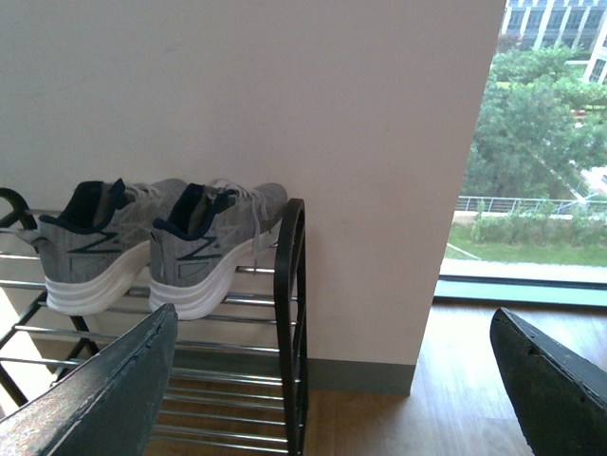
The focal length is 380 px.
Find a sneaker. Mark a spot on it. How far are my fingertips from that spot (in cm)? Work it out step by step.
Where the fingertips would meet: at (333, 317), depth ~ 10.0 cm
Sneaker: at (215, 225), depth ~ 41.2 cm
Forward = object depth - fingertip depth = 41.2 - 10.0 = 31.2 cm
Right of the fingertips ~ -10.4 cm
Down from the fingertips ~ -3.0 cm
Straight-line distance = sqrt(forward**2 + right**2 + down**2) = sqrt(31.2**2 + (-10.4)**2 + (-3.0)**2) = 33.0 cm
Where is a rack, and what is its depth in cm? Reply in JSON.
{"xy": [249, 403], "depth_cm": 88.0}
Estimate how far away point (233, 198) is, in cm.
44.0
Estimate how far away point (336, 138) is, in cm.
54.1
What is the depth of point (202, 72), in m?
0.51
